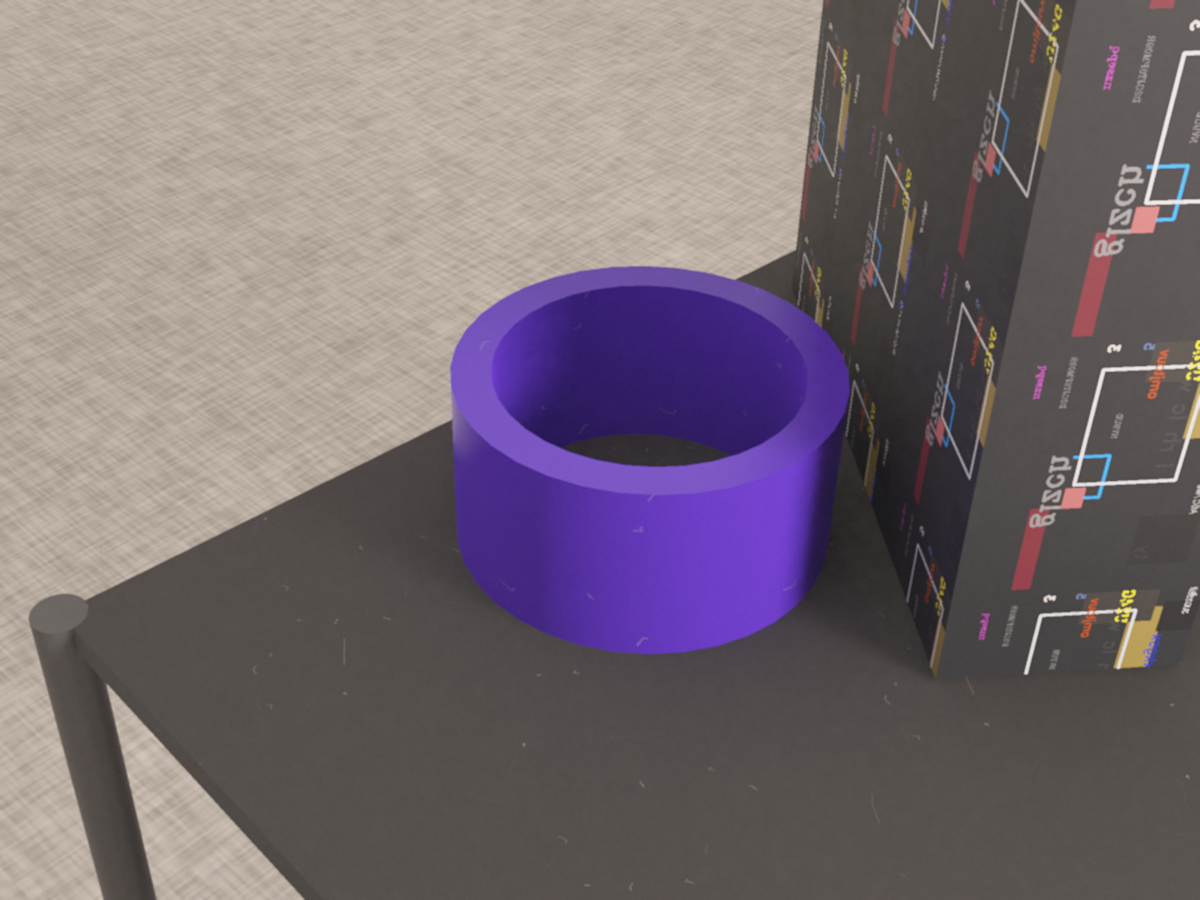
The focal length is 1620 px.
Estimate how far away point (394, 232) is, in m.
1.152
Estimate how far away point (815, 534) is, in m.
0.386
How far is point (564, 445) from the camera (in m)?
0.442
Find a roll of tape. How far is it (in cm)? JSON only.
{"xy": [641, 523], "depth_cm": 35.6}
